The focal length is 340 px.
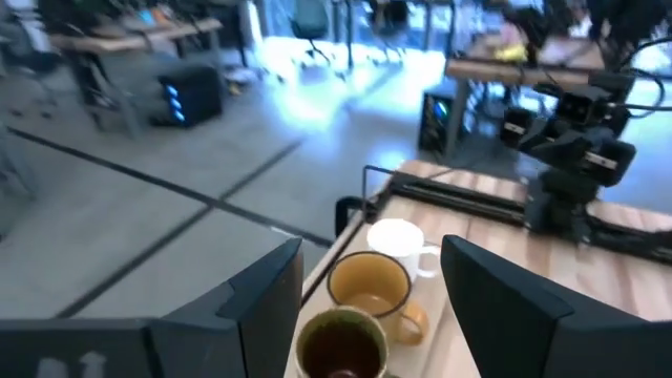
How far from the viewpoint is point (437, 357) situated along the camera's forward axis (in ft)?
1.67

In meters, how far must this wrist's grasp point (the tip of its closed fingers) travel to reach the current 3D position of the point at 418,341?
0.38

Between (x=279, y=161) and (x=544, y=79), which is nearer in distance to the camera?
(x=544, y=79)

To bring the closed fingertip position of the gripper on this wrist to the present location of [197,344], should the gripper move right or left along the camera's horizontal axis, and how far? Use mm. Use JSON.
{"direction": "left", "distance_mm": 29}

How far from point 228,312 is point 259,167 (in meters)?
2.67

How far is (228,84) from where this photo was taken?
377.5 cm

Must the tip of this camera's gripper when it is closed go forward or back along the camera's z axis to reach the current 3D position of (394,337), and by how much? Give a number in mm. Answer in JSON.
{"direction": "forward", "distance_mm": 339}

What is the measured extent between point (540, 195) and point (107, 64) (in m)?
3.44

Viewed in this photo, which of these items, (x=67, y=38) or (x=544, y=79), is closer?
(x=544, y=79)

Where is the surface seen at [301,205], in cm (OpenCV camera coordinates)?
(-24.5, 8.5, 223.9)

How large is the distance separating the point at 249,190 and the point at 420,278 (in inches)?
78.08

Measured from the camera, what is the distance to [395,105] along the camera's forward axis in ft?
11.99

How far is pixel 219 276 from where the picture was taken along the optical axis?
5.776ft

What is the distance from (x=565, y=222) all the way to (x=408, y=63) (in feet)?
14.57

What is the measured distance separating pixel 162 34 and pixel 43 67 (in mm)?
1544

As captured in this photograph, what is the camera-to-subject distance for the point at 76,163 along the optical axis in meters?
2.81

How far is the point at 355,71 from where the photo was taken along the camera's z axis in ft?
14.95

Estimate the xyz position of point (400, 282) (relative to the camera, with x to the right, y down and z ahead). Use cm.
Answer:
(8.4, 12.4, 46.4)

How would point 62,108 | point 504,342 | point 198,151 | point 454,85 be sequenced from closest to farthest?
point 504,342
point 454,85
point 198,151
point 62,108

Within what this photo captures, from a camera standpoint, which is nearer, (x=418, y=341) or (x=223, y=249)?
(x=418, y=341)

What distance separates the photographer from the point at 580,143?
1.587 feet

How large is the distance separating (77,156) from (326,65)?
3.15 m

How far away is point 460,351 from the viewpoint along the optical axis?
0.52m

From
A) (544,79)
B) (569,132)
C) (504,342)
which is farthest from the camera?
(544,79)

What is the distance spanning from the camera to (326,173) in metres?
2.56

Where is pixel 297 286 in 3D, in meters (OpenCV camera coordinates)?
(-0.012, 0.026, 0.096)

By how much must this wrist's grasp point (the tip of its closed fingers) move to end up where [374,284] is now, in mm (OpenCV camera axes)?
(40, 112, 378)
